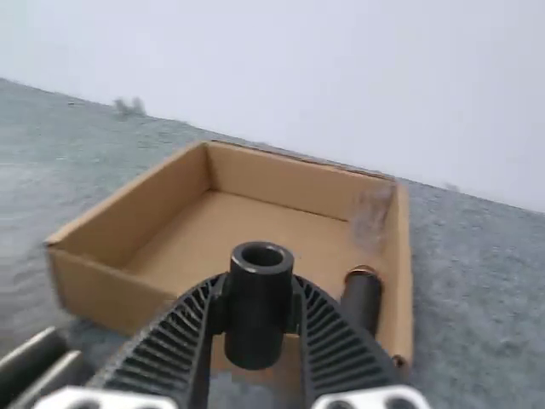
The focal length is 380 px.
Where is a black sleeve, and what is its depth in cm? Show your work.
Location: (257, 310)
Edge pixels: (224, 304), (292, 306)
Apparent size = √((292 - 224)² + (306 - 304)²) = 68 px
Real size ≈ 2.1 cm
Distance from the camera = focal length · real size / apparent size = 380 · 2.1 / 68 = 11.7 cm
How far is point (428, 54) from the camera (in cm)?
34.0
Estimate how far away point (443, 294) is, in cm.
26.2
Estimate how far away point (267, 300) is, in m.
0.112
